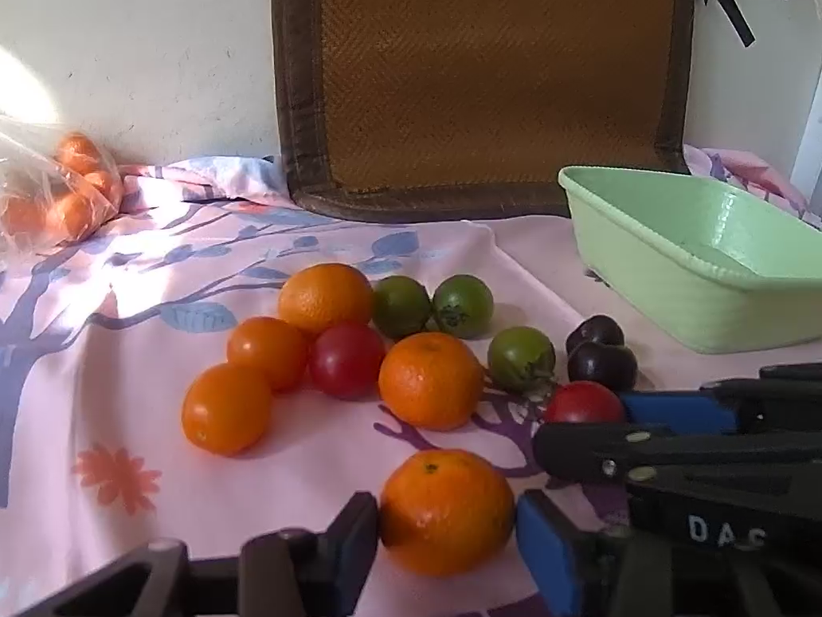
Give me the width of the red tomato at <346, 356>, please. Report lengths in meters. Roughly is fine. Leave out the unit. 0.03
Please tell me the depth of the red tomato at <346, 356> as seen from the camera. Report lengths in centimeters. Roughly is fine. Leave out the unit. 22
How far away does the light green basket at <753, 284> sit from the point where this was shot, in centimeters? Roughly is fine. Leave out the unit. 24
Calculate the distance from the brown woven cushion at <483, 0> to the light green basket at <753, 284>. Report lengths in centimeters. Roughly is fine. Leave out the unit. 32
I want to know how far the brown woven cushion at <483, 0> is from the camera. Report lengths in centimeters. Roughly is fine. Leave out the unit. 41
